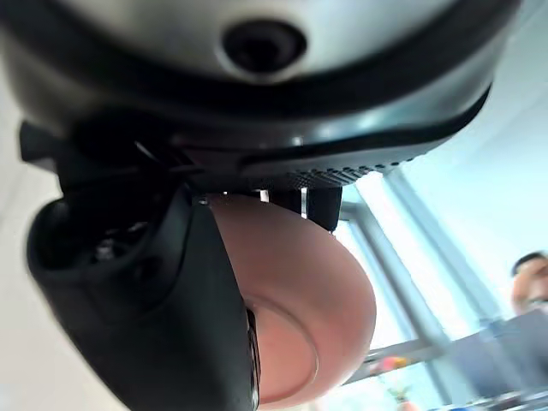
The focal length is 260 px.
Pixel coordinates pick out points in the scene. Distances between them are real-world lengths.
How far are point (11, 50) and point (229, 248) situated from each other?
8.1 cm

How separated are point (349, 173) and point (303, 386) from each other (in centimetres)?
10.9

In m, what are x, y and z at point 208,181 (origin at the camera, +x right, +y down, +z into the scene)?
(-0.017, -0.009, 0.066)

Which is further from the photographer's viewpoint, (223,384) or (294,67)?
(223,384)

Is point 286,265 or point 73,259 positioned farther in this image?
point 286,265

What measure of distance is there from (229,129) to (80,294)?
0.042 meters

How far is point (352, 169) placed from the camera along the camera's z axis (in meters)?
0.074

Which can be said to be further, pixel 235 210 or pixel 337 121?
pixel 235 210

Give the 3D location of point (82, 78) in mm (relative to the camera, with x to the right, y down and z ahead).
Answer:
(-33, -23, 44)

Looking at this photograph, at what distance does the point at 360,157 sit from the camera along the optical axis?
6.5 cm

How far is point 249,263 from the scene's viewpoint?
10.4 cm

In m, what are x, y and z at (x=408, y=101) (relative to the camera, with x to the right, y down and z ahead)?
(0.028, -0.023, 0.053)

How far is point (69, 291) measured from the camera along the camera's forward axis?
0.154 feet

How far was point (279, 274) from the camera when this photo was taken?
0.335 ft

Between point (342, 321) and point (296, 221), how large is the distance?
0.157 feet

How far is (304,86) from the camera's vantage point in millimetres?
50

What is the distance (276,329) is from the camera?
0.110m

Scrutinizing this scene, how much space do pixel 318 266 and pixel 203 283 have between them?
0.058 meters

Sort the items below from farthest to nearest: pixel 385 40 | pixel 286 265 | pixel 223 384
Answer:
pixel 286 265
pixel 223 384
pixel 385 40

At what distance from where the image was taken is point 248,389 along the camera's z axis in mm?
85

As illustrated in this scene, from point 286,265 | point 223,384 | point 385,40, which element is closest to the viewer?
point 385,40

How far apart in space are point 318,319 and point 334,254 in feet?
0.091

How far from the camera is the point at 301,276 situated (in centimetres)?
10.3
